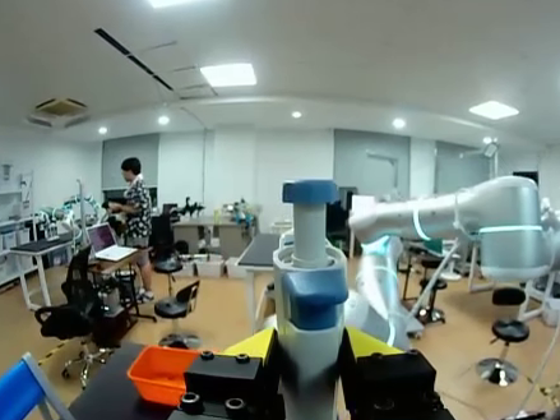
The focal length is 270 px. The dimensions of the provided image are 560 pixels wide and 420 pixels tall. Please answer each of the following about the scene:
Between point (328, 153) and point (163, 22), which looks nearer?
point (163, 22)

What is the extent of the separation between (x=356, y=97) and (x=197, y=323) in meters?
3.592

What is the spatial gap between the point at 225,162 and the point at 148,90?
89.64 inches

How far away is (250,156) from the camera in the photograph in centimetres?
513.1

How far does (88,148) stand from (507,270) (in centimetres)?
696.5

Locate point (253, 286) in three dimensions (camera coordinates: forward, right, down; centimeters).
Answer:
(187.1, -19.6, 54.1)

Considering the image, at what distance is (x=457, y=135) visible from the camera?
4585 mm

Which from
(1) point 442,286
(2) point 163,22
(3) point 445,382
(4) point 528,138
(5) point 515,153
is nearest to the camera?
(3) point 445,382

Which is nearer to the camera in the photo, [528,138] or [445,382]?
[445,382]

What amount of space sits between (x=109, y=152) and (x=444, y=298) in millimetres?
7133

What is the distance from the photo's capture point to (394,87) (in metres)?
3.063

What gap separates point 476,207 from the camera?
1.231ft

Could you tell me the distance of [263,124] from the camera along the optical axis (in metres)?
5.087

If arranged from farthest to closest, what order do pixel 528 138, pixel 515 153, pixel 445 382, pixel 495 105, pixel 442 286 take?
pixel 515 153, pixel 528 138, pixel 495 105, pixel 442 286, pixel 445 382

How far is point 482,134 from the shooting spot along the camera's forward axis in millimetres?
4038

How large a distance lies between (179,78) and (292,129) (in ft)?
9.113

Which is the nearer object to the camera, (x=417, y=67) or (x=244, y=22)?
(x=244, y=22)

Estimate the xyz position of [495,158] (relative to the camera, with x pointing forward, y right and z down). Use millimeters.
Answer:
(3396, 3522, -940)

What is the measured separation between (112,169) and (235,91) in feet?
12.611

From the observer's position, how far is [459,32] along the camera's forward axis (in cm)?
151.4

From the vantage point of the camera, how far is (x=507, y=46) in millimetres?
1410

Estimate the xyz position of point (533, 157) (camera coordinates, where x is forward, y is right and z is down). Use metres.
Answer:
(4.113, 5.773, -1.393)

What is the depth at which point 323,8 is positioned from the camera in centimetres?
161.7
